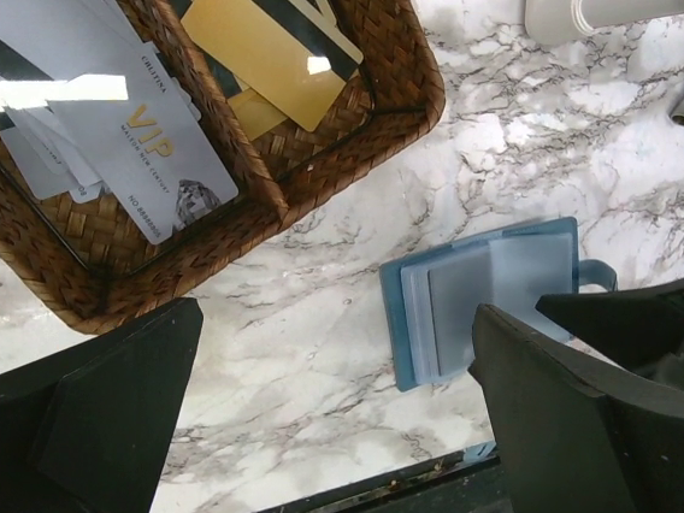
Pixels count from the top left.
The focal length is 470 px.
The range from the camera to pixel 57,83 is 217 mm.
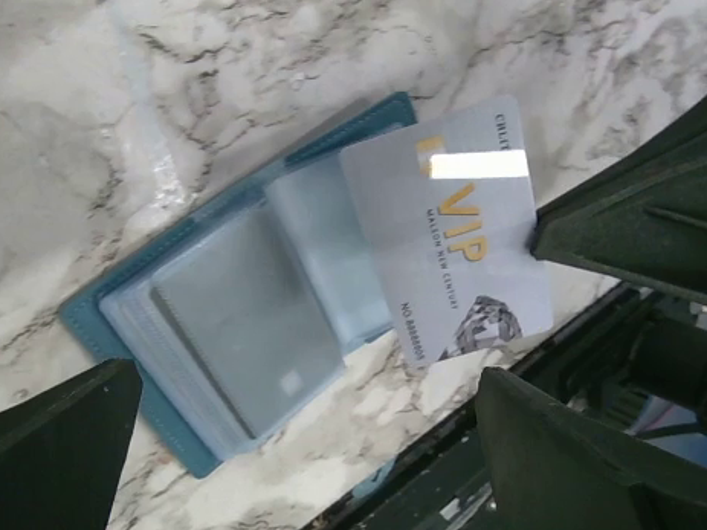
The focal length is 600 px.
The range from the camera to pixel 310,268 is 252 mm.
